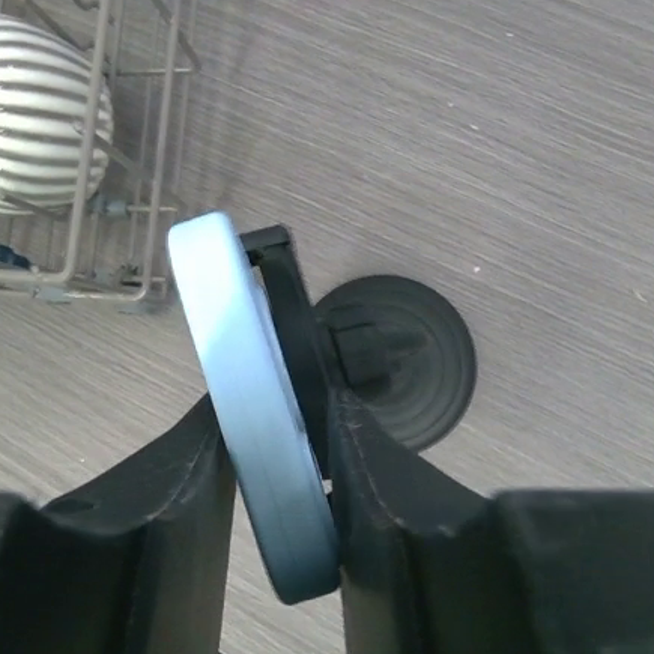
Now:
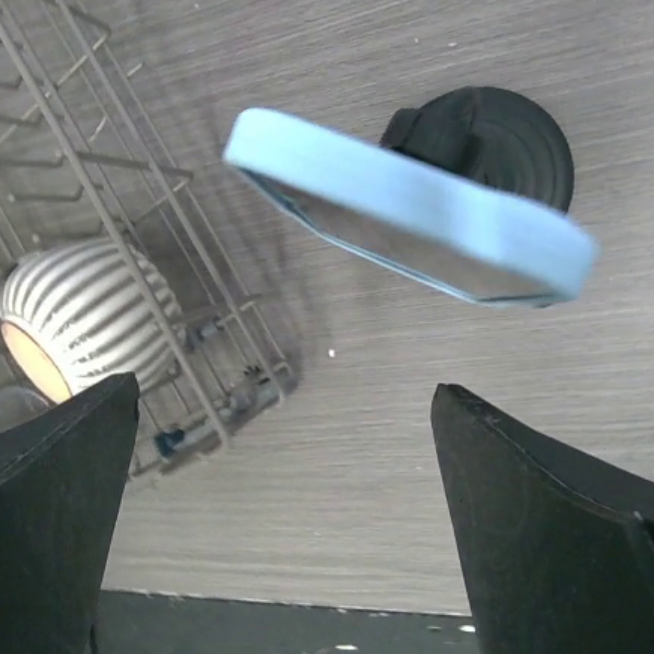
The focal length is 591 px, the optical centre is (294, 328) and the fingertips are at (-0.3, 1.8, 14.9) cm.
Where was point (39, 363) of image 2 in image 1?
out of view
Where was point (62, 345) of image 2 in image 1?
out of view
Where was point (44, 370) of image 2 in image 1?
out of view
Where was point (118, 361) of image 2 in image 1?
[17, 154]
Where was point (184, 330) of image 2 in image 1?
[97, 185]
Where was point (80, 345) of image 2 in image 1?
out of view
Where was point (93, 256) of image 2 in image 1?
[64, 54]
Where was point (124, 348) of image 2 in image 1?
[32, 147]
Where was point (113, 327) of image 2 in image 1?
[36, 121]
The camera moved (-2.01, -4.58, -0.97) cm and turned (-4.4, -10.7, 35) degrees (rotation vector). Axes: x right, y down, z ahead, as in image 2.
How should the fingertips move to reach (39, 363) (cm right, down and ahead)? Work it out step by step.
Match in image 1: out of view, so can't triangulate
Depth ≈ 31.7 cm
Right of the camera = (x − centre x) × depth / focal length = (39 − 294) × 31.7 / 591 = -13.7 cm
Down from the camera = (y − centre y) × depth / focal length = (363 − 328) × 31.7 / 591 = 1.9 cm
Offset = (right, down, depth) − fingertips = (-13.7, 1.9, 31.7) − (-0.3, 1.8, 14.9) = (-13.4, 0.1, 16.8) cm
If I closed now, would that point be between the fingertips? no
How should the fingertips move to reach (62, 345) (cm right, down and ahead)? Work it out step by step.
Match in image 1: out of view, so can't triangulate
Depth ≈ 30.2 cm
Right of the camera = (x − centre x) × depth / focal length = (62 − 294) × 30.2 / 591 = -11.9 cm
Down from the camera = (y − centre y) × depth / focal length = (345 − 328) × 30.2 / 591 = 0.9 cm
Offset = (right, down, depth) − fingertips = (-11.9, 0.9, 30.2) − (-0.3, 1.8, 14.9) = (-11.6, -0.9, 15.3) cm
If I closed now, would that point be between the fingertips? no
